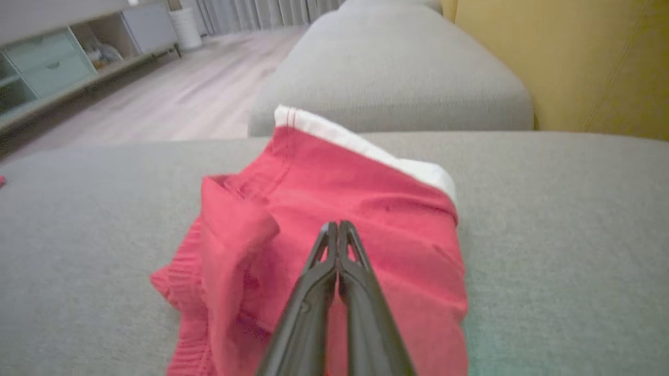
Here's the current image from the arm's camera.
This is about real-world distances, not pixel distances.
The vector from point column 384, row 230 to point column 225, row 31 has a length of 4.12 metres.
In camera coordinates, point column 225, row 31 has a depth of 3.25 metres.
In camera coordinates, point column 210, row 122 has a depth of 1.33 metres.
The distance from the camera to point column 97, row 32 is 2.01 metres.
